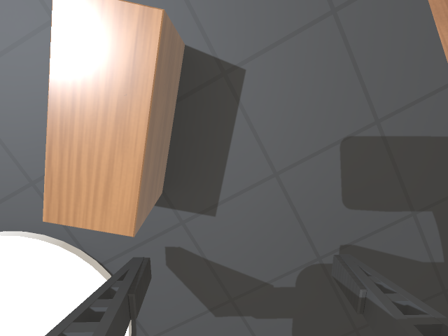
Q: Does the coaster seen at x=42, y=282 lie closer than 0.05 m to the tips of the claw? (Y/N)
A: N
